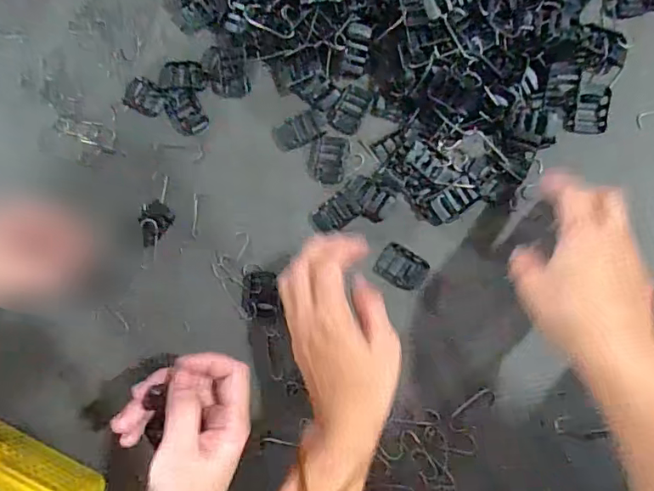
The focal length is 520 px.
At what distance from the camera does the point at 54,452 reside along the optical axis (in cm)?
42.5

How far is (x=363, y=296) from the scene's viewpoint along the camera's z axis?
36.1 cm

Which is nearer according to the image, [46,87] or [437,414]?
[437,414]

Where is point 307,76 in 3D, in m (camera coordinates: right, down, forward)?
(-0.016, -0.141, 0.432)

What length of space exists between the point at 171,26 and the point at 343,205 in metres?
0.227

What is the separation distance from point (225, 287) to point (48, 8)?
313mm

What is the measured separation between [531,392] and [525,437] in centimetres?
3.4

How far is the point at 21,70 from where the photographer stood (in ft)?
1.580

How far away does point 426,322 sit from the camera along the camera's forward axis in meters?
0.409

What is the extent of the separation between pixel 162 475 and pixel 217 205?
21.9 centimetres

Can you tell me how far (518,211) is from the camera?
0.405 meters

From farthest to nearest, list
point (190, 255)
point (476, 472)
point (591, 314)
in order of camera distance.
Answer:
1. point (190, 255)
2. point (476, 472)
3. point (591, 314)

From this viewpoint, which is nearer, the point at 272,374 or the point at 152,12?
the point at 272,374

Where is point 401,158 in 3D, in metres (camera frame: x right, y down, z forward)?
(0.060, -0.070, 0.416)

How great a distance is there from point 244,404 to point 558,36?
35.1cm

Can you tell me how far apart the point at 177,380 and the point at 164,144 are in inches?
8.64

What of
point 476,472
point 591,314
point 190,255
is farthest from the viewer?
point 190,255

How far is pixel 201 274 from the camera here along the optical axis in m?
0.440

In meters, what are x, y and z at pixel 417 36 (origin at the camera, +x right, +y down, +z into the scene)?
(0.068, -0.157, 0.388)

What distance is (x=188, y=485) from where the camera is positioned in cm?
30.8

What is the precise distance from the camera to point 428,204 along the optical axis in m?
0.408

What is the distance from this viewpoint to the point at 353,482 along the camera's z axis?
1.010 ft

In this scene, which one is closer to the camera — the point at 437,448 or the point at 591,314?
the point at 591,314
